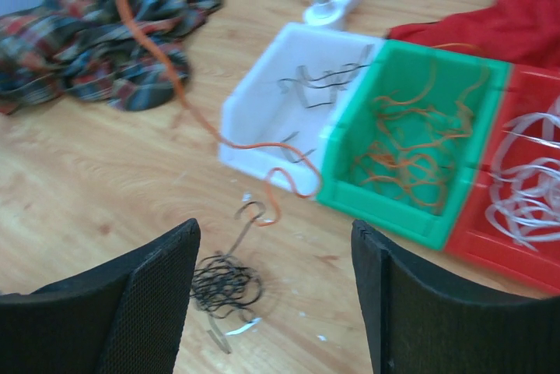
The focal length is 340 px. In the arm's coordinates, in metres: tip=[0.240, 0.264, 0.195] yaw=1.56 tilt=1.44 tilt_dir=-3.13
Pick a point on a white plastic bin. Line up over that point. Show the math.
White plastic bin: at (268, 114)
Spot straight below the gripper: (318, 314)
Offset right in the image ≈ -0.048 m
Offset up in the image ≈ 0.230 m
Image right, in the arm's axes = (cos(yaw), sin(yaw)) = (cos(1.56), sin(1.56)) = (0.011, 1.000)
Image up, in the arm's axes = (-sin(yaw), cos(yaw)) = (-1.000, 0.011)
Move = offset right * image right + offset up * image up = -0.048 * (0.011, 1.000) + 0.230 * (-1.000, 0.011) = (-0.231, -0.045) m
Target = tip + move = (0.240, 0.264) + (-0.231, -0.045) = (0.009, 0.219) m
Length of the move = sqrt((-0.231)^2 + (-0.045)^2) = 0.235 m
Lined up before moving (within 0.02 m)? 0.235 >= 0.02, so no
